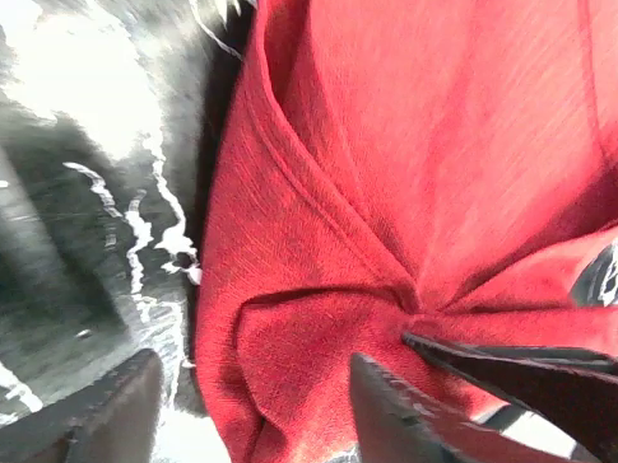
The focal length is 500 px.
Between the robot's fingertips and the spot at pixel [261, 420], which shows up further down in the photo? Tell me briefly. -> The spot at pixel [261, 420] is further down in the photo.
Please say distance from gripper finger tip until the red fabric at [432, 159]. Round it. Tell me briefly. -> Roughly 4in.
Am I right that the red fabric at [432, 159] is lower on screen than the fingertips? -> No.
